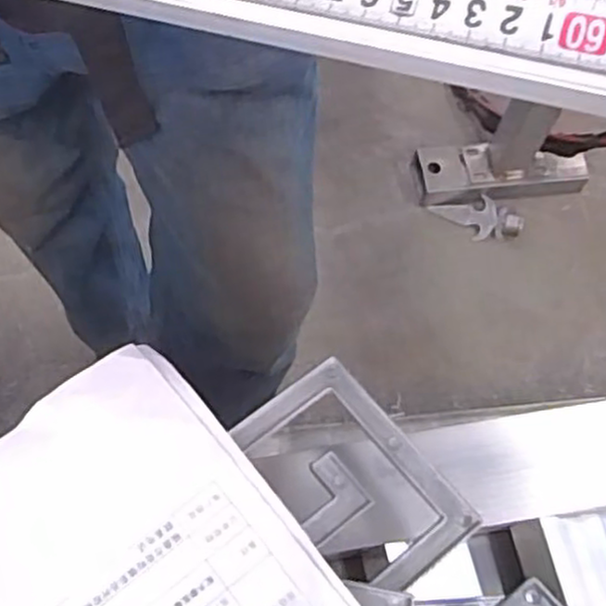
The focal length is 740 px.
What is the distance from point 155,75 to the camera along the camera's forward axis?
0.53 meters

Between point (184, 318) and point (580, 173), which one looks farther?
point (580, 173)

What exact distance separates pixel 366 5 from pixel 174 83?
324 millimetres

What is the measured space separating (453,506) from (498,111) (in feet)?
3.65

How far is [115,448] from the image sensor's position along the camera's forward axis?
295 mm

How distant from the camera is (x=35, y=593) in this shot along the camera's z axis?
0.906 ft

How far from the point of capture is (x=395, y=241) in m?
1.32

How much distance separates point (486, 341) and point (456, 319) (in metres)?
0.06

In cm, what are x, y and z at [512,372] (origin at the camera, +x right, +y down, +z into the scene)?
(33.3, 11.5, 121.9)

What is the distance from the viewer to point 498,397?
1205 millimetres

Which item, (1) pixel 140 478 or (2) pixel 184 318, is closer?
(1) pixel 140 478

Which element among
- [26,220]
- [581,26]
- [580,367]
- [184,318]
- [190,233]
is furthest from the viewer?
[580,367]

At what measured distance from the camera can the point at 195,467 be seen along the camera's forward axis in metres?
0.29

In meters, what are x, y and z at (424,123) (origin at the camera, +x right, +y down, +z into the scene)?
(0.215, -0.317, 1.394)

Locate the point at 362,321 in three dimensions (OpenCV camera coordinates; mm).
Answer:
(98, 34, 1263)

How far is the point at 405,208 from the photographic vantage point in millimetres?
1345

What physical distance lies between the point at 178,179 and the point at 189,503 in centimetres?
32.2

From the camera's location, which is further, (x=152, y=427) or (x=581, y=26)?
(x=152, y=427)

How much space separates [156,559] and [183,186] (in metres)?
0.34

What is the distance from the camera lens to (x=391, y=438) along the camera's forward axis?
1.073 feet

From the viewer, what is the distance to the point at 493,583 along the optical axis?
0.36m

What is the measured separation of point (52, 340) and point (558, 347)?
0.82m

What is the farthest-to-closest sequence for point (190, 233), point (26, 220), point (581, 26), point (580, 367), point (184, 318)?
point (580, 367) → point (26, 220) → point (184, 318) → point (190, 233) → point (581, 26)
